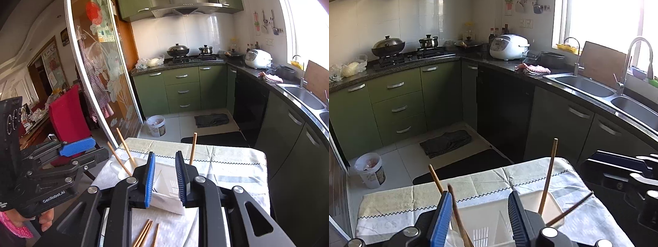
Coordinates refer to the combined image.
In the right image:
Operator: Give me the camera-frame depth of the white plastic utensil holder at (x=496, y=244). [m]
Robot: 0.189 meters.
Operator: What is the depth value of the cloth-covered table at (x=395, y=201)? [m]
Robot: 0.416 meters or so.
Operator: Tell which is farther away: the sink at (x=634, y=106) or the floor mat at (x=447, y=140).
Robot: The floor mat is the farther one.
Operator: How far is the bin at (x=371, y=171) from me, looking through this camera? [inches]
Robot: Roughly 48.9 inches from the viewpoint.
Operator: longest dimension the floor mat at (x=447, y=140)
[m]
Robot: close to 0.484 meters
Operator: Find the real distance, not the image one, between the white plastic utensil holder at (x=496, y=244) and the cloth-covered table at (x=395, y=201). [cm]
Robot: roughly 31.9 centimeters
